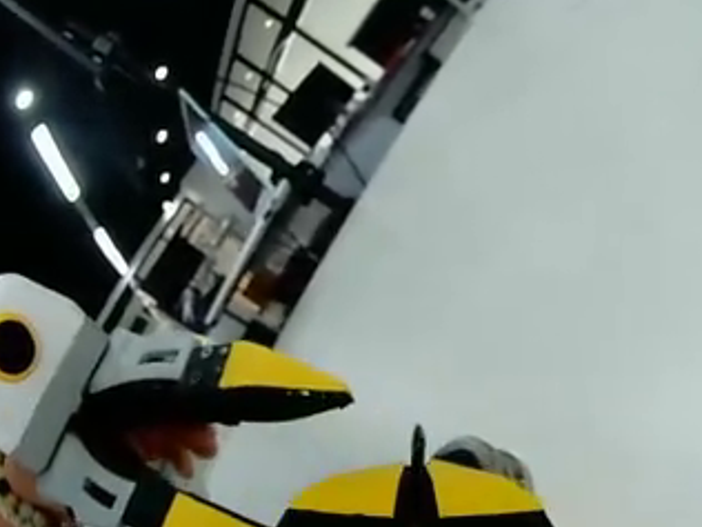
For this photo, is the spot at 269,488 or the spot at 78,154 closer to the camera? Should be the spot at 269,488.
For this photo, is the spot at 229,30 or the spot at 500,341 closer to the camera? Should be the spot at 500,341.
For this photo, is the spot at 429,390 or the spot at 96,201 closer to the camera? Should be the spot at 429,390.
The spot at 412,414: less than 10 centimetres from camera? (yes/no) No
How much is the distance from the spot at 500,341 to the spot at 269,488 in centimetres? roughly 24.6 centimetres
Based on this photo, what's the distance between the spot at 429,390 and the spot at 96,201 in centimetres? 445.1 centimetres
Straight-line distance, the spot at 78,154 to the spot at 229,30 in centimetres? That's roughly 175.0 centimetres.
